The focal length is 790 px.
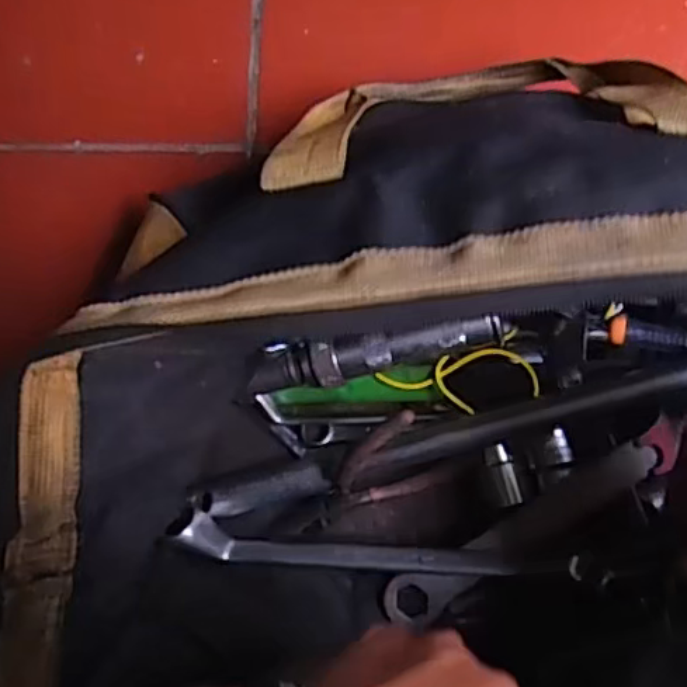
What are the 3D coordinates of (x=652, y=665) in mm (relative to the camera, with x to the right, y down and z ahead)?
(125, 130, 312)

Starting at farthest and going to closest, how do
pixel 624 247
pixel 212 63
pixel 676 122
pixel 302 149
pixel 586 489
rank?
pixel 212 63
pixel 586 489
pixel 302 149
pixel 676 122
pixel 624 247

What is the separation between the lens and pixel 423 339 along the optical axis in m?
0.416

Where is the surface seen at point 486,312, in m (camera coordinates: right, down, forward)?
(0.075, -0.016, 0.409)

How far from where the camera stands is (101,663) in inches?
12.38

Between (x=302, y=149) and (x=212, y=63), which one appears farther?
(x=212, y=63)

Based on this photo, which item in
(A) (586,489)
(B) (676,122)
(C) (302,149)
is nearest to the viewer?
(B) (676,122)

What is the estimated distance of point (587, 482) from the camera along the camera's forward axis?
0.427m

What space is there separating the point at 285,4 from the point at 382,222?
0.822 feet

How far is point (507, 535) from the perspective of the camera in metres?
0.432

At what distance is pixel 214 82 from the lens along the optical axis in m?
0.510

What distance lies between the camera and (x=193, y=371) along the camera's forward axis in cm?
36.7

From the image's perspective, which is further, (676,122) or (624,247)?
(676,122)

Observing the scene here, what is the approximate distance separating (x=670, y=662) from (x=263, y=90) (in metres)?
0.393

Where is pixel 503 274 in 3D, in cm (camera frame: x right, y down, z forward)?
(6.1, -2.6, 29.6)

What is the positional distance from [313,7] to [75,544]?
0.356m

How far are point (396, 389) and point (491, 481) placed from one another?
7.4 cm

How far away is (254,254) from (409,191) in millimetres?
72

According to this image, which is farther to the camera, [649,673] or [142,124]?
[142,124]

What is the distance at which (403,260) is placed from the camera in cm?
30.8

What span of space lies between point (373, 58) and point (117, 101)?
0.558 feet

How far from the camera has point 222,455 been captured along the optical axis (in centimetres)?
47.2

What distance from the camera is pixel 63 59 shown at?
1.739 ft
